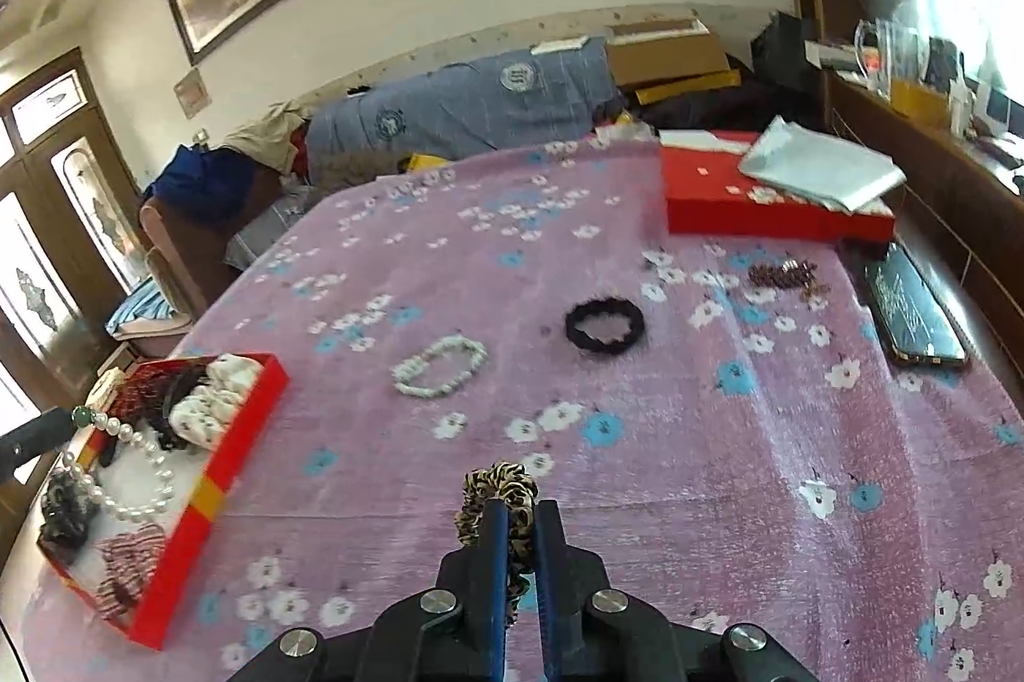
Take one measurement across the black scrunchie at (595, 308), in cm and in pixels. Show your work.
Real size: about 5.6 cm
Opposite edges: (565, 326), (645, 326)
Size in pixels = 645 - 565 = 80 px
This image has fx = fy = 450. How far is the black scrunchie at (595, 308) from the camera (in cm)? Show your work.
Distance from the camera = focal length * real size / size in pixels = 450 * 5.6 / 80 = 31.5 cm
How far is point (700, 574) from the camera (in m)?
0.182
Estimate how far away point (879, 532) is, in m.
0.161
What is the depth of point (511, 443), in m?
0.260
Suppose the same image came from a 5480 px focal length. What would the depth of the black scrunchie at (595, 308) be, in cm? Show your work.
Distance from the camera = focal length * real size / size in pixels = 5480 * 5.6 / 80 = 383.6 cm
